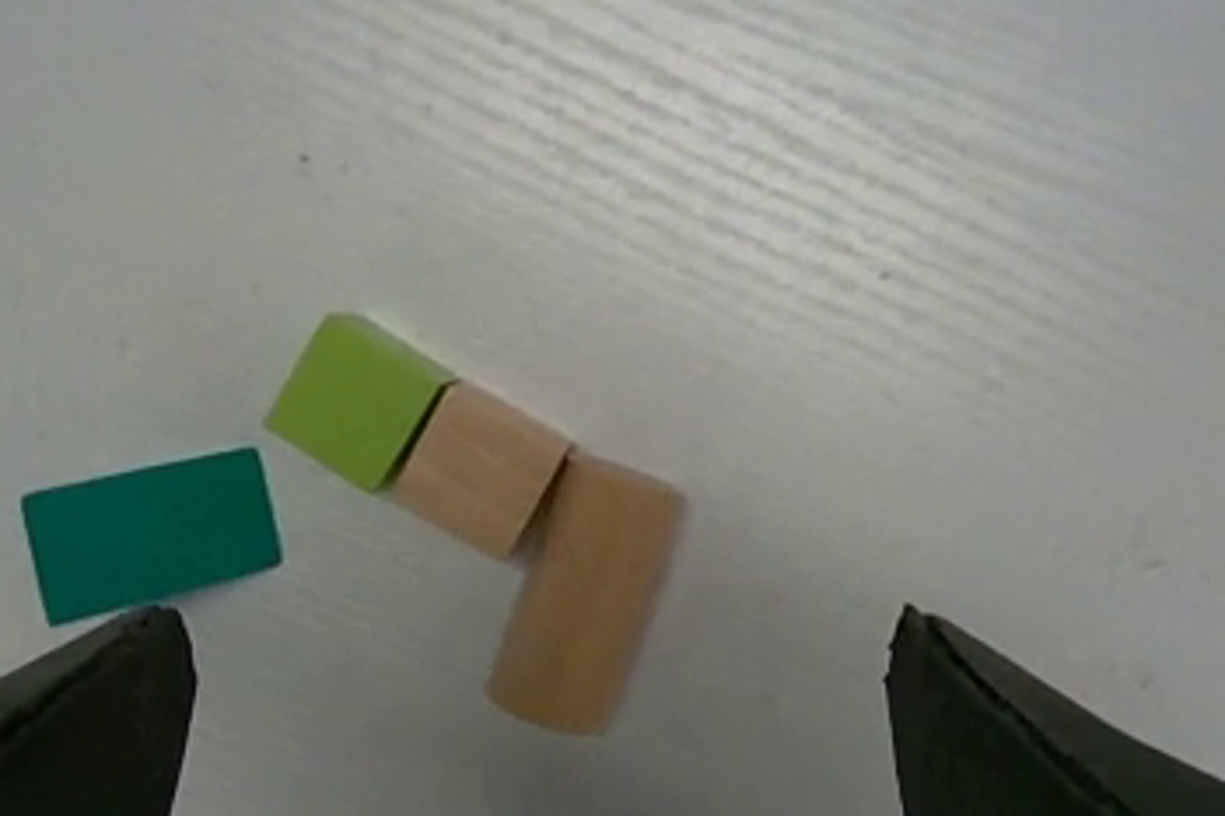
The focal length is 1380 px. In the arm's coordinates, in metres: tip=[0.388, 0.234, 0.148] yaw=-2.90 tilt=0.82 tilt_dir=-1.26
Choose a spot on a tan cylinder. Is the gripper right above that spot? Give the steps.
Tan cylinder: pixel (582, 611)
Where the gripper would land: (601, 545)
Offset right in the picture ≈ -0.004 m
Offset up in the picture ≈ -0.012 m
Picture right, in the arm's axes = (cos(yaw), sin(yaw)) = (cos(-2.90), sin(-2.90)) = (-0.971, -0.239)
Picture up, in the arm's axes = (-sin(yaw), cos(yaw)) = (0.239, -0.971)
Move = offset right · picture right + offset up · picture up = -0.004 · (-0.971, -0.239) + (-0.012) · (0.239, -0.971) = (0.001, 0.013) m
Goal = tip + move = (0.388, 0.234) + (0.001, 0.013) = (0.389, 0.247) m
Length of the move = √(0.001² + 0.013²) = 0.013 m
Lined up (within 0.02 m)? 0.013 < 0.02, so yes
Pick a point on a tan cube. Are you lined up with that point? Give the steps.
Tan cube: pixel (481, 471)
Where the gripper would land: (601, 545)
Offset right in the picture ≈ -0.022 m
Offset up in the picture ≈ 0.014 m
Picture right, in the arm's axes = (cos(yaw), sin(yaw)) = (cos(-2.90), sin(-2.90)) = (-0.971, -0.239)
Picture up, in the arm's axes = (-sin(yaw), cos(yaw)) = (0.239, -0.971)
Move = offset right · picture right + offset up · picture up = -0.022 · (-0.971, -0.239) + 0.014 · (0.239, -0.971) = (0.025, -0.008) m
Goal = tip + move = (0.388, 0.234) + (0.025, -0.008) = (0.413, 0.226) m
Length of the move = √(0.025² + (-0.008)²) = 0.026 m
Lined up (within 0.02 m)? 0.026 ≥ 0.02, so no
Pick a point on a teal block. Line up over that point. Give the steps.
Teal block: pixel (155, 534)
Where the gripper would land: (601, 545)
Offset right in the picture ≈ -0.089 m
Offset up in the picture ≈ 0.000 m
Picture right, in the arm's axes = (cos(yaw), sin(yaw)) = (cos(-2.90), sin(-2.90)) = (-0.971, -0.239)
Picture up, in the arm's axes = (-sin(yaw), cos(yaw)) = (0.239, -0.971)
Move = offset right · picture right + offset up · picture up = -0.089 · (-0.971, -0.239) + 0.000 · (0.239, -0.971) = (0.086, 0.021) m
Goal = tip + move = (0.388, 0.234) + (0.086, 0.021) = (0.474, 0.255) m
Length of the move = √(0.086² + 0.021²) = 0.089 m
Lined up before the move (within 0.02 m)? 0.089 ≥ 0.02, so no
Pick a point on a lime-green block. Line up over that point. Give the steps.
Lime-green block: pixel (358, 400)
Where the gripper would land: (601, 545)
Offset right in the picture ≈ -0.046 m
Offset up in the picture ≈ 0.027 m
Picture right, in the arm's axes = (cos(yaw), sin(yaw)) = (cos(-2.90), sin(-2.90)) = (-0.971, -0.239)
Picture up, in the arm's axes = (-sin(yaw), cos(yaw)) = (0.239, -0.971)
Move = offset right · picture right + offset up · picture up = -0.046 · (-0.971, -0.239) + 0.027 · (0.239, -0.971) = (0.051, -0.015) m
Goal = tip + move = (0.388, 0.234) + (0.051, -0.015) = (0.439, 0.219) m
Length of the move = √(0.051² + (-0.015)²) = 0.053 m
Lined up before the move (within 0.02 m)? 0.053 ≥ 0.02, so no
